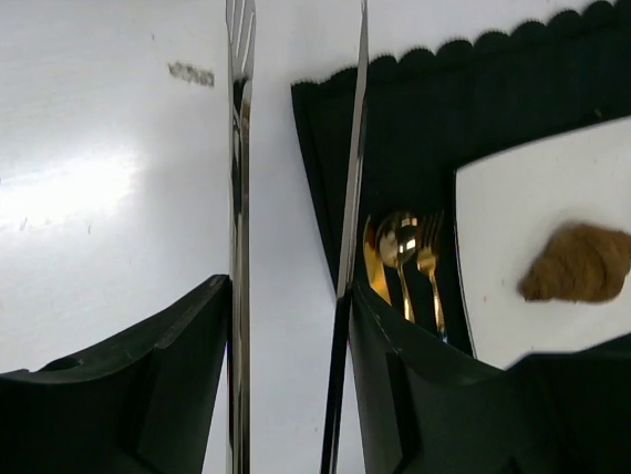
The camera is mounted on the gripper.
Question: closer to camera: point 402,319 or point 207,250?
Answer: point 402,319

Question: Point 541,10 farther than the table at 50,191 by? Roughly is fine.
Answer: 0.09 metres

